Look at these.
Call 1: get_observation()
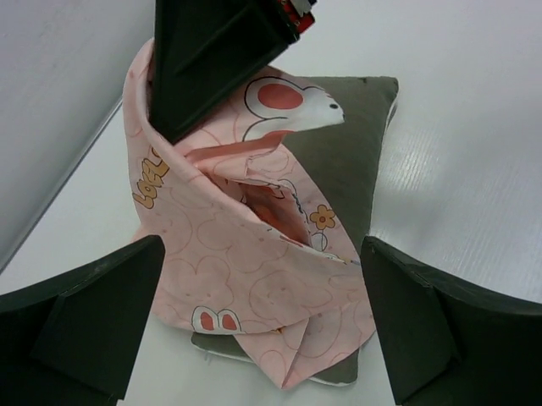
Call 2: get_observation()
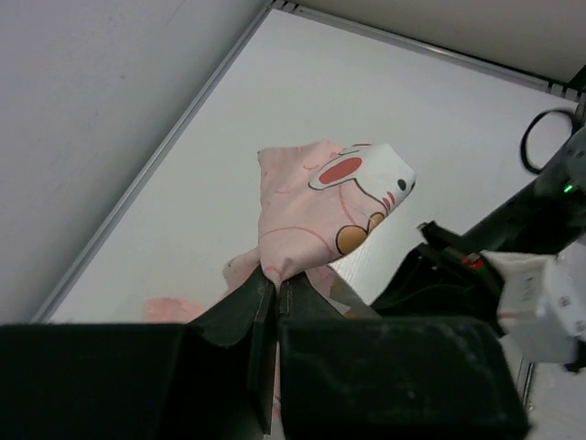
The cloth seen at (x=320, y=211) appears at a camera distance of 5.3 inches.
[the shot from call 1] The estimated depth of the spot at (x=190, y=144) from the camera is 6.7 inches.
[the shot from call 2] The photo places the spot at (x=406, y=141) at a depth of 26.9 inches.
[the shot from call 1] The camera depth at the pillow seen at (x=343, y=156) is 15.5 inches.
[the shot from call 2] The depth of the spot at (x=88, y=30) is 20.6 inches.
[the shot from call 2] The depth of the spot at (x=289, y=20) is 33.6 inches.
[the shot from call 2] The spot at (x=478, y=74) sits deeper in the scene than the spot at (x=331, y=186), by 23.4 inches.
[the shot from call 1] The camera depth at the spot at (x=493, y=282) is 13.2 inches.
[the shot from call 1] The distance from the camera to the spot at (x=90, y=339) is 3.7 inches.
